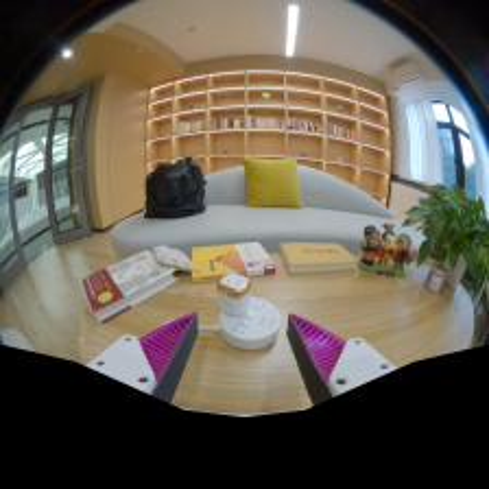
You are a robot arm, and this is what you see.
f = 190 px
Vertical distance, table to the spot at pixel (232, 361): 0.0 centimetres
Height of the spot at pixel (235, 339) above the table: 2.4 centimetres
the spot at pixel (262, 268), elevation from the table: 1.7 centimetres
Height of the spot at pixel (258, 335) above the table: 3.0 centimetres
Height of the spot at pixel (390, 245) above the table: 8.6 centimetres
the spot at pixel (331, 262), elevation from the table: 2.4 centimetres
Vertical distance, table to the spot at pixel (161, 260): 5.0 centimetres
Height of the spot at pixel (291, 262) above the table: 2.4 centimetres
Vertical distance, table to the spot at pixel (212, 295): 0.0 centimetres
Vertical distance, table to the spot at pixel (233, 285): 9.0 centimetres
